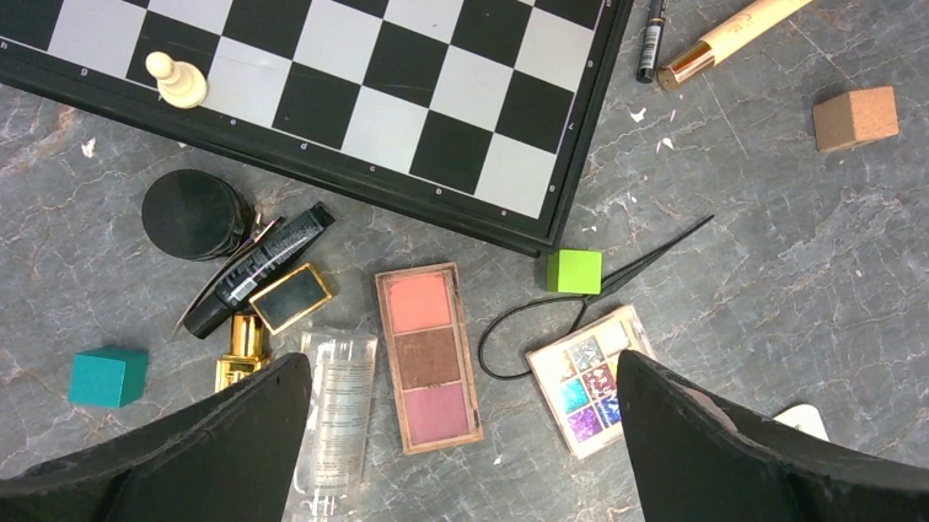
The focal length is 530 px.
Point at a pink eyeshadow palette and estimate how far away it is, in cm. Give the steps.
Location: (418, 291)
Edge pixels: (415, 268), (443, 447)
Apparent size = sqrt((443 - 415)^2 + (447 - 268)^2) = 181 px
Actual size ≈ 10.6 cm
Depth = focal length * actual size / apparent size = 530 * 10.6 / 181 = 31.0 cm
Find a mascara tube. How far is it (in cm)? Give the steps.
Location: (273, 257)
Edge pixels: (191, 333), (323, 208)
Apparent size = sqrt((323 - 191)^2 + (333 - 208)^2) = 182 px
Actual size ≈ 9.7 cm
Depth = focal length * actual size / apparent size = 530 * 9.7 / 182 = 28.2 cm
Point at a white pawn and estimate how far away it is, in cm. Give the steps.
Location: (178, 76)
Edge pixels: (148, 70), (205, 95)
Apparent size = sqrt((205 - 148)^2 + (95 - 70)^2) = 62 px
Actual size ≈ 2.7 cm
Depth = focal length * actual size / apparent size = 530 * 2.7 / 62 = 23.1 cm
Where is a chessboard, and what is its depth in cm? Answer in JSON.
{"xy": [418, 103], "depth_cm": 27.1}
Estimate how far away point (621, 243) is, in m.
0.327
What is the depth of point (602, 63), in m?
0.284
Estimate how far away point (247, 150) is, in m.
0.262
